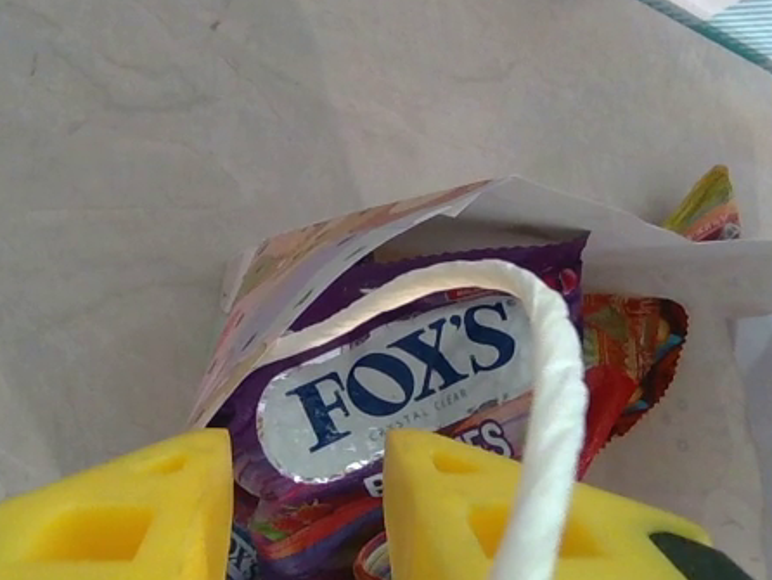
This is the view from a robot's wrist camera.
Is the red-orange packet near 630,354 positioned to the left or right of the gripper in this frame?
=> My answer: right.
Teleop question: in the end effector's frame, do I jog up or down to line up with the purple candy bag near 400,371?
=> Move the gripper down.
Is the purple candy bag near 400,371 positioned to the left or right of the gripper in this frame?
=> My answer: right.
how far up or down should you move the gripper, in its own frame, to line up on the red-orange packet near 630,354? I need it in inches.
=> Move 3.5 inches down.
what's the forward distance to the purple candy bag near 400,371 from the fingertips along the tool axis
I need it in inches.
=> Still 3.9 inches.
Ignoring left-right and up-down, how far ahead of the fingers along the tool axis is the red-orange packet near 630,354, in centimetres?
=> Around 13.6 centimetres to go.
